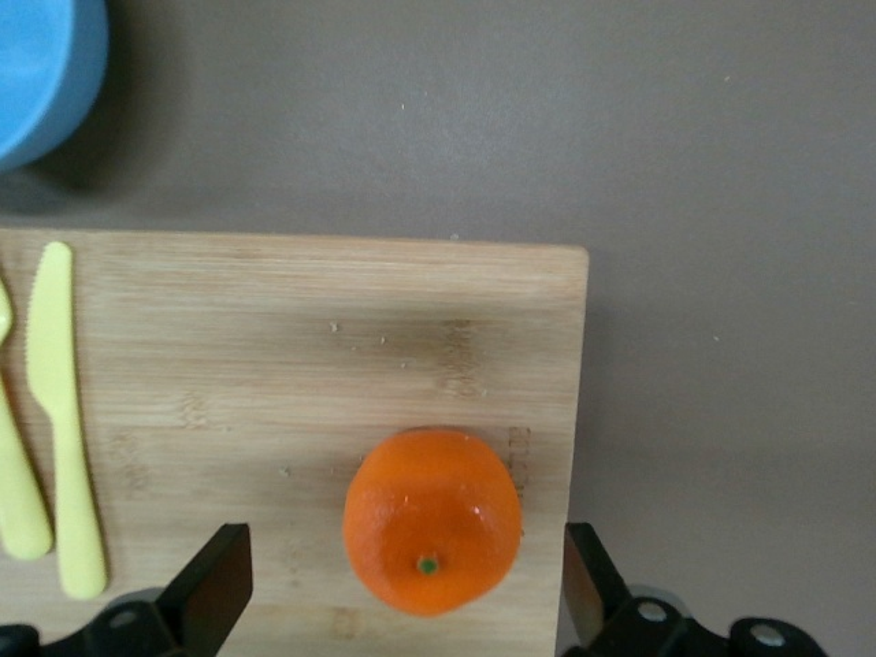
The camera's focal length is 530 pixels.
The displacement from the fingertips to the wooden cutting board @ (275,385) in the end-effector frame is 6.7 cm left, 3.2 cm up and 8.3 cm forward.
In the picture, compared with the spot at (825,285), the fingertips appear lower.
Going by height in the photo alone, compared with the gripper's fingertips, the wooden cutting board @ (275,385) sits higher.
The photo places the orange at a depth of 19.8 cm.
